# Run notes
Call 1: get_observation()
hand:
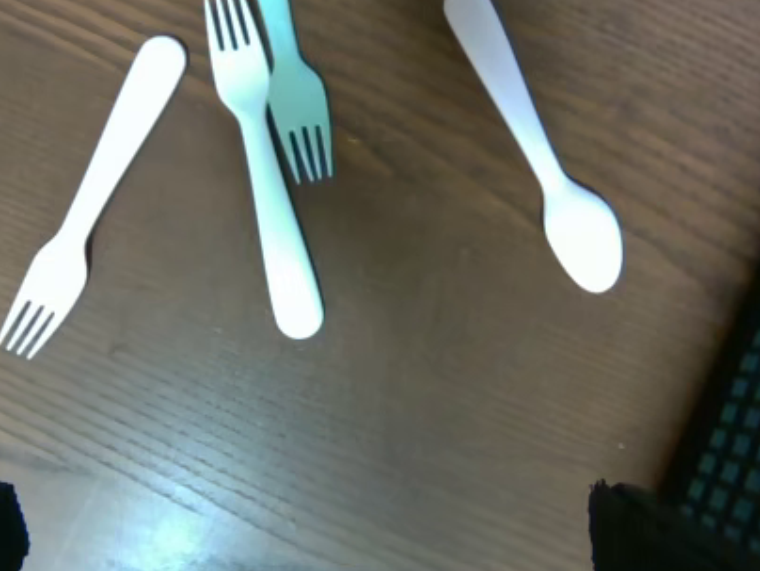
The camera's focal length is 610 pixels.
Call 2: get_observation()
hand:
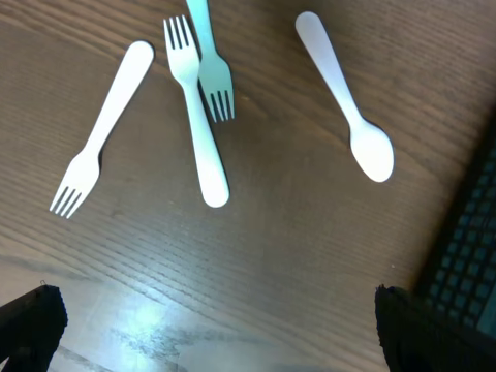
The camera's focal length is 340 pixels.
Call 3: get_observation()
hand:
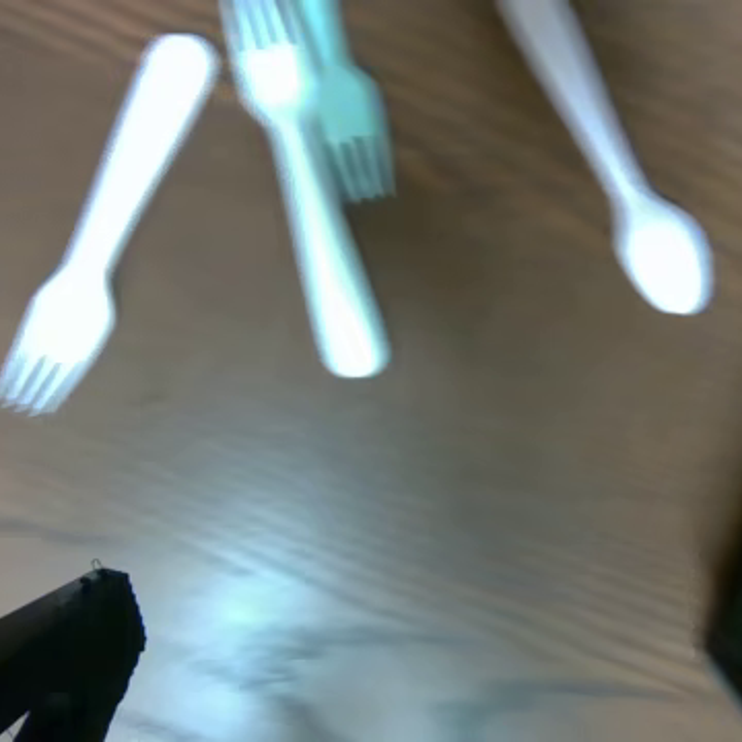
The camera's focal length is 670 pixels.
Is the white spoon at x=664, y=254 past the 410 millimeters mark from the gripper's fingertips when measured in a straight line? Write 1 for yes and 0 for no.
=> 0
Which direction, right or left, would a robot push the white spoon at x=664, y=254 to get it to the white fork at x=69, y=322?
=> left
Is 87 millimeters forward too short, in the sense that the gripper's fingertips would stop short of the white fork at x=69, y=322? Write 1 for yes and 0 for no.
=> 1
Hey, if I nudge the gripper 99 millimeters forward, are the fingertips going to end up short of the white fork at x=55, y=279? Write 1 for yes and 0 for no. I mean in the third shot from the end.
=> 1
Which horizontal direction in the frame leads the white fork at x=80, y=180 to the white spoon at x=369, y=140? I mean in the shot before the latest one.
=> right
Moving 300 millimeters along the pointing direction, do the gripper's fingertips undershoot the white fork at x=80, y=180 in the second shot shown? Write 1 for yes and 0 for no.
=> 0
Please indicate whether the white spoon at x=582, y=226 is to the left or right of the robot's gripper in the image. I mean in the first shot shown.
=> right
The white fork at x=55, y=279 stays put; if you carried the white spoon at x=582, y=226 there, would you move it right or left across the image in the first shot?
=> left
